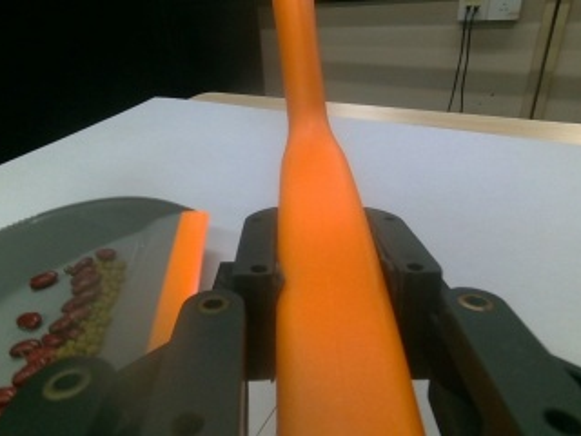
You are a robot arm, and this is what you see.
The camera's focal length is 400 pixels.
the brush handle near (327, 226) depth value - 9cm.
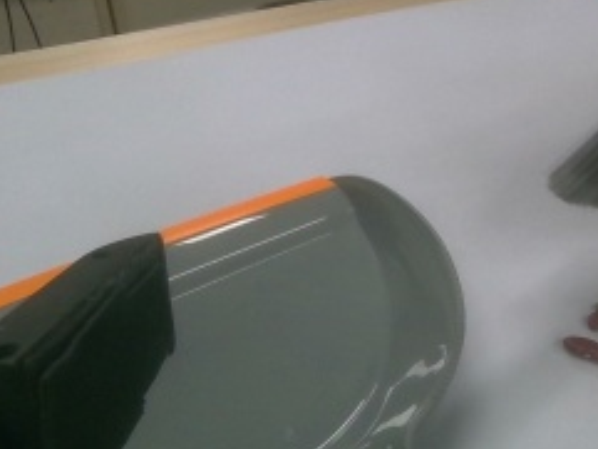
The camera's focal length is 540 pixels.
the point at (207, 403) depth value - 19cm.
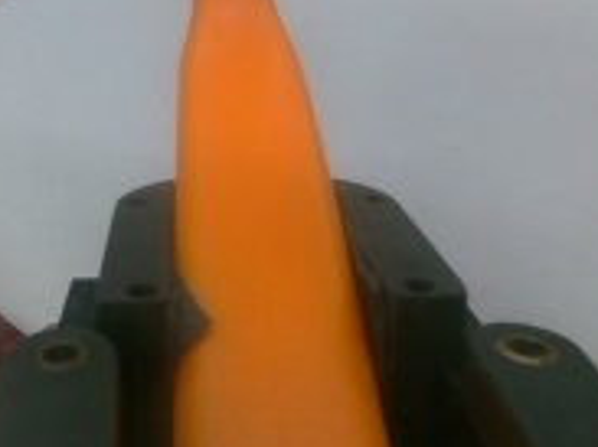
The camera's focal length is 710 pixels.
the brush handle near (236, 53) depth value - 10cm.
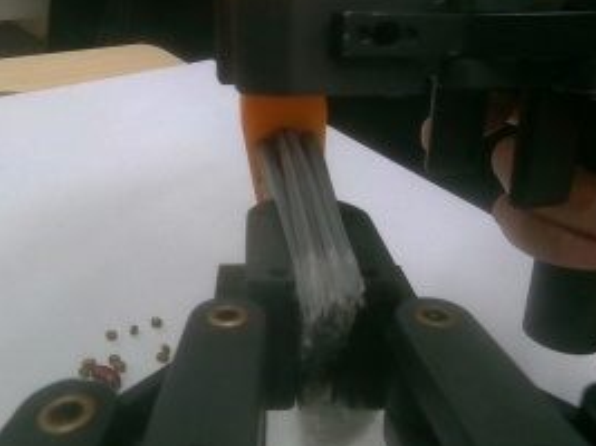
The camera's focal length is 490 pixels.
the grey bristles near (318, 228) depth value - 9cm.
